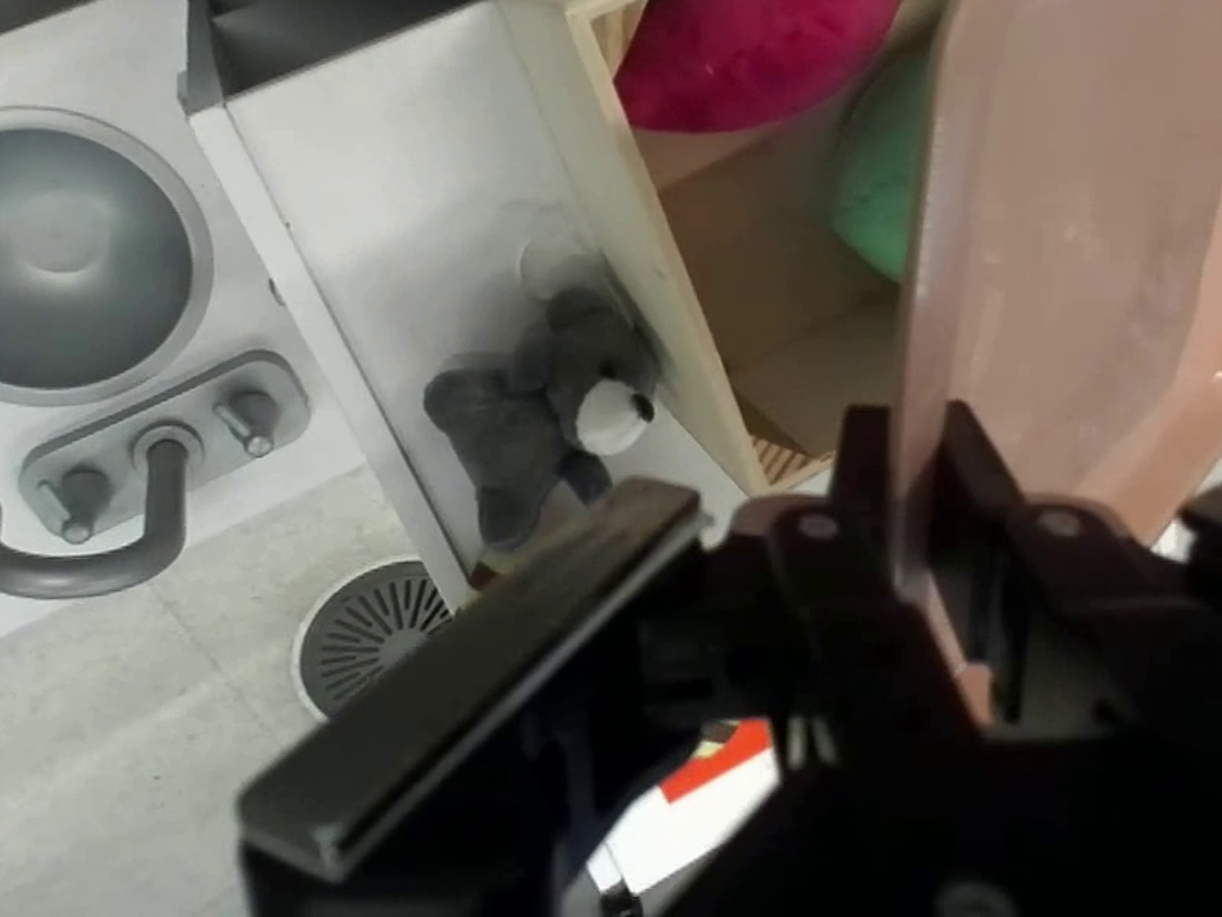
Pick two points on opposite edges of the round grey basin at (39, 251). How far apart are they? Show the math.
Physical size ≈ 15.7 cm
Edges: (37, 111), (37, 404)
Apparent size = 404 - 111 = 293 px
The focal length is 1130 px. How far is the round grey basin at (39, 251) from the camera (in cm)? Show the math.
Distance from the camera = focal length · physical size / apparent size = 1130 · 15.7 / 293 = 60.5 cm
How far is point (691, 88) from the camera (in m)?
0.255
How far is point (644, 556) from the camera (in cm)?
11.6
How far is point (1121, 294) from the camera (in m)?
0.213
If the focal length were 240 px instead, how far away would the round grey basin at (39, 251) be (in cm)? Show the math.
Distance from the camera = focal length · physical size / apparent size = 240 · 15.7 / 293 = 12.9 cm
